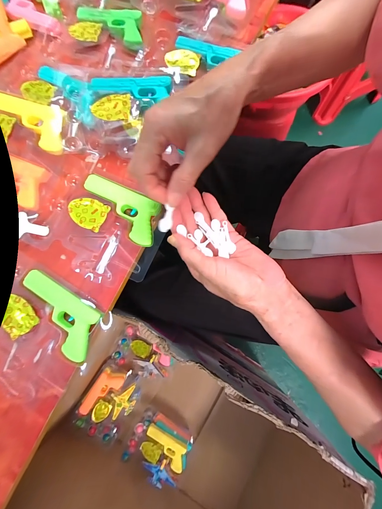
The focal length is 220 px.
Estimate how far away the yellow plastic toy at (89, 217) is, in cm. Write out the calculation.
Edge pixels: (68, 203), (105, 221)
Physical span: about 5.4 cm
Apparent span = sqrt((105 - 68)^2 + (221 - 203)^2) = 41 px
Depth = focal length * physical span / apparent span = 220 * 5.4 / 41 = 29.0 cm
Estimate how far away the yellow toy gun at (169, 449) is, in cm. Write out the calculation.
Edge pixels: (150, 425), (182, 470)
Physical span: about 14.0 cm
Apparent span = sqrt((182 - 150)^2 + (470 - 425)^2) = 55 px
Depth = focal length * physical span / apparent span = 220 * 14.0 / 55 = 56.0 cm
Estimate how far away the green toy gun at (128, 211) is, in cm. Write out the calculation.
Edge pixels: (84, 187), (152, 224)
Physical span: about 10.3 cm
Apparent span = sqrt((152 - 84)^2 + (224 - 187)^2) = 77 px
Depth = focal length * physical span / apparent span = 220 * 10.3 / 77 = 29.4 cm
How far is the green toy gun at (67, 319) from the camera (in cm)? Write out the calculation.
Edge pixels: (24, 277), (96, 324)
Physical span: about 10.5 cm
Apparent span = sqrt((96 - 24)^2 + (324 - 277)^2) = 86 px
Depth = focal length * physical span / apparent span = 220 * 10.5 / 86 = 26.9 cm
